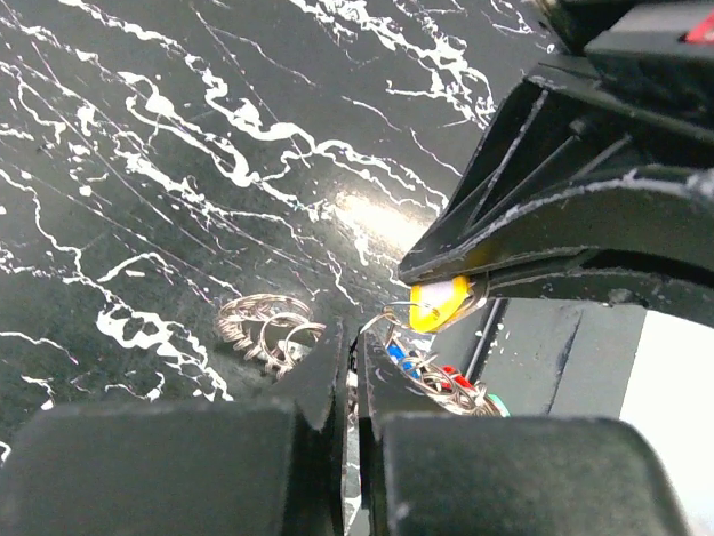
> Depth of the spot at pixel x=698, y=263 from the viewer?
2.9 inches.
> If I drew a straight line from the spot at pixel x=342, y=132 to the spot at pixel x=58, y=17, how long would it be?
8.5 inches.
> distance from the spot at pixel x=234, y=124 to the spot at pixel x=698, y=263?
12.3 inches.
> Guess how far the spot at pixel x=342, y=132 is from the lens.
13.7 inches.
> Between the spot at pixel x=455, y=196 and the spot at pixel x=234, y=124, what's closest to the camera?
The spot at pixel x=455, y=196.
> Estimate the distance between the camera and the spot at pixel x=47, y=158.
11.5 inches.
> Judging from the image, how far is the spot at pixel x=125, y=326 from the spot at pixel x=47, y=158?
4.9 inches.
